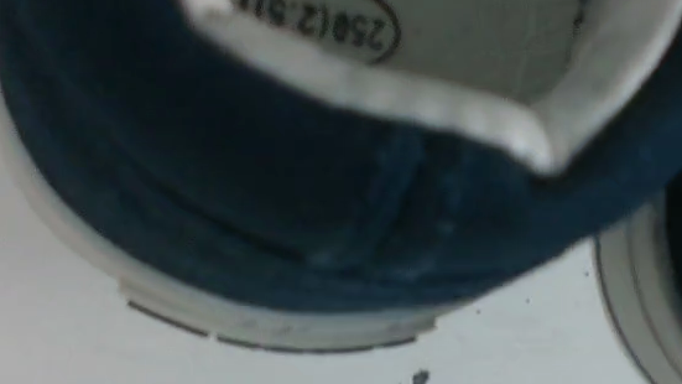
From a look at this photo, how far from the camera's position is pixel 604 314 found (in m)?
0.227

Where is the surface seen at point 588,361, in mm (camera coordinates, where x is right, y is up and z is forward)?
(51, -35, 225)

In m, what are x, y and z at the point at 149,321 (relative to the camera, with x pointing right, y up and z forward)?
(-0.035, -0.024, 0.213)

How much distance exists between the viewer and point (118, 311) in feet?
0.697

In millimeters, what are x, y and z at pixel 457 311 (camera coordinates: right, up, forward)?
(23, -24, 222)

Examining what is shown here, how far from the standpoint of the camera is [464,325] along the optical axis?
222 millimetres

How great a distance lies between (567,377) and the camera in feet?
0.734

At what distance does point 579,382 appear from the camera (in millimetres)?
224

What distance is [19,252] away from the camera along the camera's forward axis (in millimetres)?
211

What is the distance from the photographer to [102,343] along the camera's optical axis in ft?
0.692

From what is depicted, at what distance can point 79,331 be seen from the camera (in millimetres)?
211

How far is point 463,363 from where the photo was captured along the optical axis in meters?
0.221

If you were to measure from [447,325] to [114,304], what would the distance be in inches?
2.46
